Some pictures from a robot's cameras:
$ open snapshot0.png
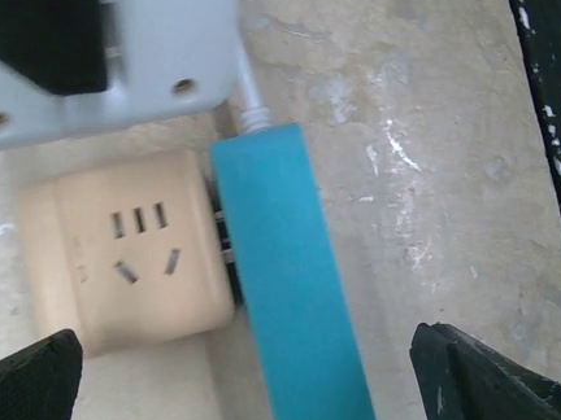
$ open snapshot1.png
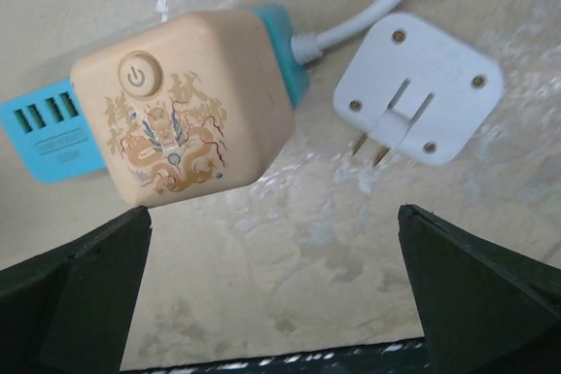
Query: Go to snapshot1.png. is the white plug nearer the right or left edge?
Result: right
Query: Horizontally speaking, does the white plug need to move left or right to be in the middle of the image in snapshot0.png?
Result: right
